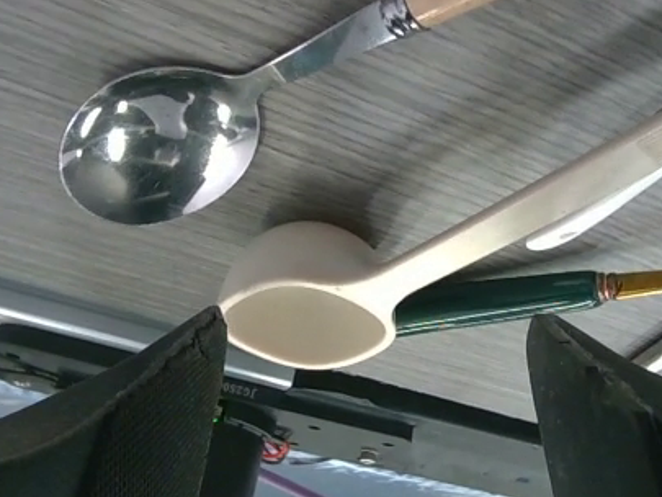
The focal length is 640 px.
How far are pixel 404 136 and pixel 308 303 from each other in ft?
0.19

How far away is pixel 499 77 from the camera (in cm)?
12.1

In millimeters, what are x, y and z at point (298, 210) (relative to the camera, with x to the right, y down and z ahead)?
(-8, -10, 174)

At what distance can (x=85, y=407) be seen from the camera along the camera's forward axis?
3.61 inches

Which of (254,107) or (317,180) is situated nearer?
(254,107)

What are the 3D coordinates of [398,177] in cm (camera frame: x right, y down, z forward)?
(1.6, -1.7, 15.4)

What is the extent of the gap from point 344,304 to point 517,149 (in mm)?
63

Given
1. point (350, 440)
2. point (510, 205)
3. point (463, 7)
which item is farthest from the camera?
point (350, 440)

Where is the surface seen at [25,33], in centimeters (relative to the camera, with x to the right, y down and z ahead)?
(-6.2, -4.4, 13.6)

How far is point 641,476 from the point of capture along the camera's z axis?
81mm

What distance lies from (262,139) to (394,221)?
0.04 meters

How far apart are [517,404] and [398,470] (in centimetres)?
14.1

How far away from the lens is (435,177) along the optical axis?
0.15 meters

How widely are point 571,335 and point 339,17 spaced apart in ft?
0.24

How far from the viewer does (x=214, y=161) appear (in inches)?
5.40

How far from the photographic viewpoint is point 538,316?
0.14 m

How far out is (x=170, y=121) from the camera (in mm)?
130

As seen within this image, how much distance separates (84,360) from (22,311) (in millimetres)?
41

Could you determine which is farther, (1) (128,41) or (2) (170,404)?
(1) (128,41)

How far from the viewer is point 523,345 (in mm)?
222

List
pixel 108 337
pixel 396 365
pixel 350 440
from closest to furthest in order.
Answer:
pixel 396 365
pixel 108 337
pixel 350 440

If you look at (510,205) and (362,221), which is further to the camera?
(362,221)

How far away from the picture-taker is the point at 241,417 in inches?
12.12
